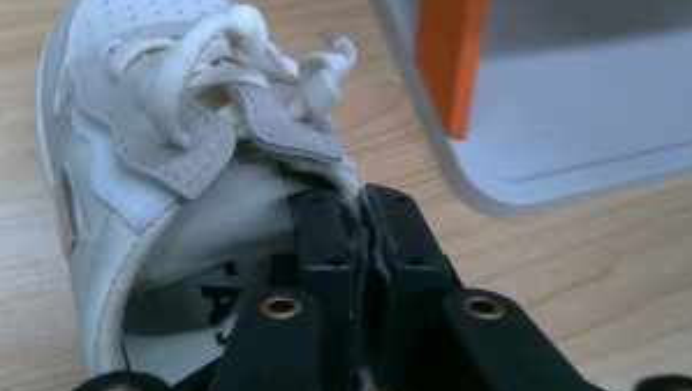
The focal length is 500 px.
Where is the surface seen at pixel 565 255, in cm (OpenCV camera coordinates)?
(8.2, 2.3, 19.5)

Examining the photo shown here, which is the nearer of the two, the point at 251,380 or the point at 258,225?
the point at 251,380

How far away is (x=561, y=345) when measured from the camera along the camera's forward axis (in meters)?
0.180

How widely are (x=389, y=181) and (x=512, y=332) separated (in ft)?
0.404

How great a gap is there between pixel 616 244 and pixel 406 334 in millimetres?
155

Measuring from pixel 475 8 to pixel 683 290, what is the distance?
135 millimetres

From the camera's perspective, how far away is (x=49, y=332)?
0.458 ft

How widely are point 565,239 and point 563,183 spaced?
0.021 meters

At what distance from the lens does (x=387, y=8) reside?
0.698 ft

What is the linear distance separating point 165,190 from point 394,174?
0.395 feet

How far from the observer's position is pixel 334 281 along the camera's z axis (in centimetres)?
7.7

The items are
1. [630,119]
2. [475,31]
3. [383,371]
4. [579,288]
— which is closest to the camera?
[383,371]

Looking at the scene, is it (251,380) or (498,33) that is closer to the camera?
(251,380)

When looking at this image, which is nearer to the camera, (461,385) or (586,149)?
(461,385)

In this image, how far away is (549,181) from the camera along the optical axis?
0.195 metres

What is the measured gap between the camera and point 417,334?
8.1 cm

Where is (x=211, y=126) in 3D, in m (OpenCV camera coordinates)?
(-0.023, -0.012, 0.085)

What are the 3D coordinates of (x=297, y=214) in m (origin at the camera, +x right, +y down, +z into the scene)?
(-0.009, 0.003, 0.091)

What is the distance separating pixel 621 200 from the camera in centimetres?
21.2

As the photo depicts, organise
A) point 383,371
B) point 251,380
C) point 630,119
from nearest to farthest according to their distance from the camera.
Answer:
1. point 251,380
2. point 383,371
3. point 630,119

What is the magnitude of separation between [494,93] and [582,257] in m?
0.072

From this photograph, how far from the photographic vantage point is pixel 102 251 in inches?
3.09

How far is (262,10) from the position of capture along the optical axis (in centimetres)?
20.6
